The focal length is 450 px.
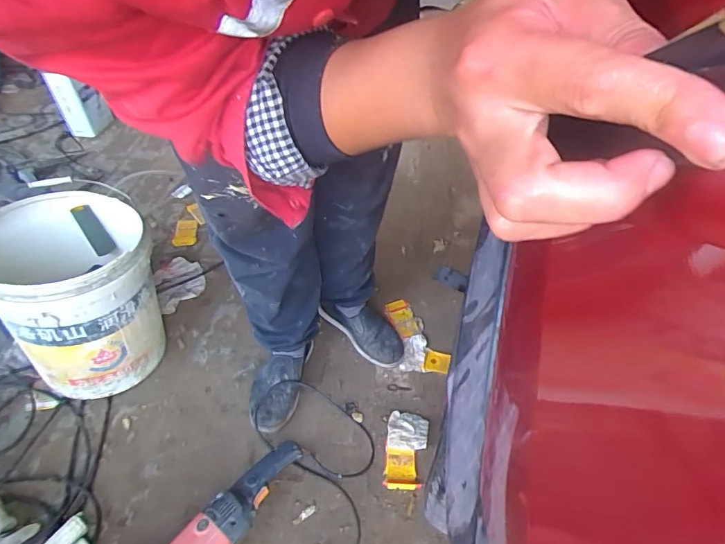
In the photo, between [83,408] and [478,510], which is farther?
[83,408]

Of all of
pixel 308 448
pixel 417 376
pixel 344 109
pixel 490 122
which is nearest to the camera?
pixel 490 122

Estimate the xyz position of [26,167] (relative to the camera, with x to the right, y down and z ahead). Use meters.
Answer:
(-1.107, -0.345, 1.506)

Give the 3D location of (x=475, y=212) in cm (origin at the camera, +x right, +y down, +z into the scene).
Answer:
(38.5, -20.2, 152.8)

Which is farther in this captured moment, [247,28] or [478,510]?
[478,510]

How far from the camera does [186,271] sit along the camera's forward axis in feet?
4.241

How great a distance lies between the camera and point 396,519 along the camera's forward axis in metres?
0.868

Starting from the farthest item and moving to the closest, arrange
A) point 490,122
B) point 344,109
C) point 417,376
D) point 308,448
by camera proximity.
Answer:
point 417,376 → point 308,448 → point 344,109 → point 490,122

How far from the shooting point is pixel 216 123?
1.109ft

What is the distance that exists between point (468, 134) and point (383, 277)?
1.154 meters

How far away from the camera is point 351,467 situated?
0.924 metres

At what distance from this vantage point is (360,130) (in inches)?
11.45

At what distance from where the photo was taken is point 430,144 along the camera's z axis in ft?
6.032

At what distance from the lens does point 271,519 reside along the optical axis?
0.892 metres

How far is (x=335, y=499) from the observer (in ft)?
2.886

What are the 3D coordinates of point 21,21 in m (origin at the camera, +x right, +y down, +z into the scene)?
(-0.160, -0.118, 0.214)

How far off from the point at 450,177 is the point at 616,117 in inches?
62.91

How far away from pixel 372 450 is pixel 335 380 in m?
0.191

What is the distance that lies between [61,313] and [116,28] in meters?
0.731

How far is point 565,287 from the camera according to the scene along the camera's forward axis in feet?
0.806

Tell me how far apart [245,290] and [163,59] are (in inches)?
26.10

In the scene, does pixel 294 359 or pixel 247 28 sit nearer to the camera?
pixel 247 28

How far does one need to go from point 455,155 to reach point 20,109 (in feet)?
5.672
